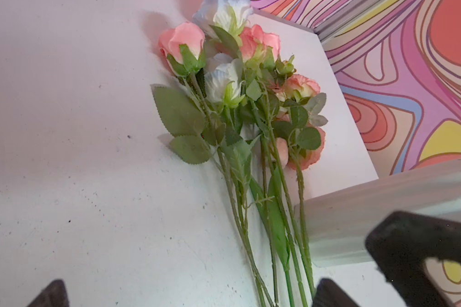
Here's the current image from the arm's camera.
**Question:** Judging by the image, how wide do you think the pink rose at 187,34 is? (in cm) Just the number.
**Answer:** 4.9

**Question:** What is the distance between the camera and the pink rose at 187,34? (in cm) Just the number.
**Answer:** 36.0

